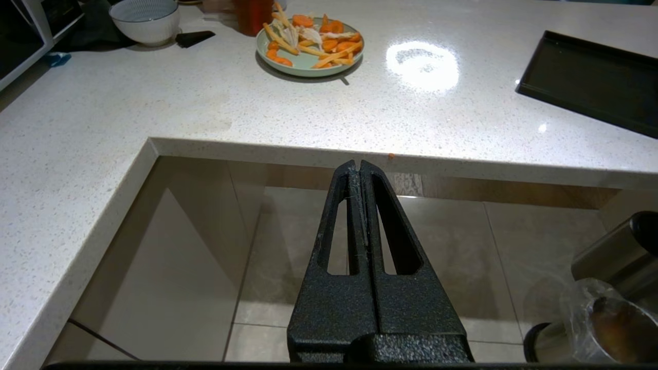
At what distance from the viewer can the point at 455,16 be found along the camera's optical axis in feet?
2.502

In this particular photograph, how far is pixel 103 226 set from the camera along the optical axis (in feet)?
1.245

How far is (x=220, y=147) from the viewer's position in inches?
18.37

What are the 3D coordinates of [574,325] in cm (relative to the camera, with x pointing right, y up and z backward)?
(64.3, -35.7, -88.2)

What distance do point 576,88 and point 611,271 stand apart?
2.964ft

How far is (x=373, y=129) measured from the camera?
19.38 inches

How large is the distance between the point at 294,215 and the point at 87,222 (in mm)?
1062

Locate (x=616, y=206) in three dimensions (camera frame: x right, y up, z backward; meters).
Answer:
(1.210, -0.067, -1.418)

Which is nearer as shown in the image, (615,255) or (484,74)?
(484,74)

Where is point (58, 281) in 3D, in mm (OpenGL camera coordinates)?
(-266, -89, -324)

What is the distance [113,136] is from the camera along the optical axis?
45.7 centimetres

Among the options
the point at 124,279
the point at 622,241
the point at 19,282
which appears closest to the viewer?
the point at 19,282

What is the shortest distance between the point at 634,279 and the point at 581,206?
50.1cm

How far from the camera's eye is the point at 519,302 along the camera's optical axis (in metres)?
1.223

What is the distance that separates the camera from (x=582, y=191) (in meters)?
1.583

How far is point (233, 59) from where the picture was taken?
1.981ft

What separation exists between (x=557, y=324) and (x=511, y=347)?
0.552 ft

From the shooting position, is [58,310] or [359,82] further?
[359,82]

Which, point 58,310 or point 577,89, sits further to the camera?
point 577,89

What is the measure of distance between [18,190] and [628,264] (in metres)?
1.530

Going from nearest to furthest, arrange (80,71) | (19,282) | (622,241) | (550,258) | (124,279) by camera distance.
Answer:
(19,282) < (124,279) < (80,71) < (622,241) < (550,258)

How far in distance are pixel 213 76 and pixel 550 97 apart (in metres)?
0.558

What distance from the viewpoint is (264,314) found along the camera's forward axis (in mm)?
1154
